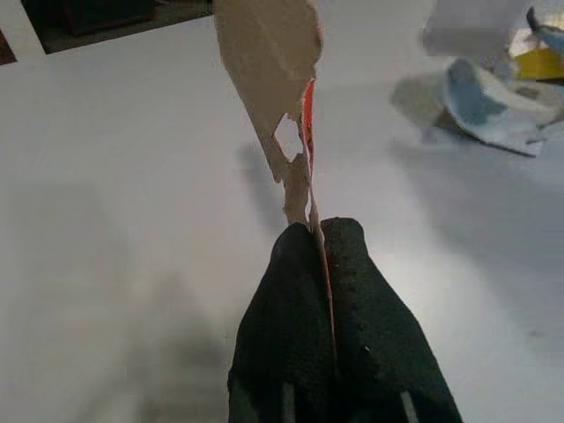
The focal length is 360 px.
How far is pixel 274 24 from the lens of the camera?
9.2cm

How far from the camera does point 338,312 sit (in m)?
0.064

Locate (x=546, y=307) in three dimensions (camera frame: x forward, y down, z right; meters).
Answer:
(0.169, 0.045, 0.123)

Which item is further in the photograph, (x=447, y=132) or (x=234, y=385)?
(x=447, y=132)

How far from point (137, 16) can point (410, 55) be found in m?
0.793

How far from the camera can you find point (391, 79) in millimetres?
361

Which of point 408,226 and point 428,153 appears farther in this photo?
point 428,153

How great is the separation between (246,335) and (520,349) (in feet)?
0.474

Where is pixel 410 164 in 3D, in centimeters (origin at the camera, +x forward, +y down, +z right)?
(25.7, -3.4, 9.0)

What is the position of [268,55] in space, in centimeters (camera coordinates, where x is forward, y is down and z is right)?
(10.0, -4.3, -0.5)

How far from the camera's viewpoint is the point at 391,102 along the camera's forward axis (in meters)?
0.326

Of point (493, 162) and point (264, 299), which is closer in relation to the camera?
point (264, 299)

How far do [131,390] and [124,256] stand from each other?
7.7cm

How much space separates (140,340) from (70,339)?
0.033 metres

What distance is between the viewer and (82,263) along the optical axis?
0.200m

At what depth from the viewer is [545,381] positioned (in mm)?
145

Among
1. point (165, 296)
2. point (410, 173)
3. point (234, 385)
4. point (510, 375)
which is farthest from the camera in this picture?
point (410, 173)

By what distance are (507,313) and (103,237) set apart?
8.62 inches

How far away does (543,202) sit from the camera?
0.223 metres

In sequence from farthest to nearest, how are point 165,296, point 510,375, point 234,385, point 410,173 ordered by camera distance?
point 410,173, point 165,296, point 510,375, point 234,385

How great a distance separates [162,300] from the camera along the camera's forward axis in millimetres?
181

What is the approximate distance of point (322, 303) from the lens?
0.218ft

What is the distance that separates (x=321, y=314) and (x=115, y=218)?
198 mm
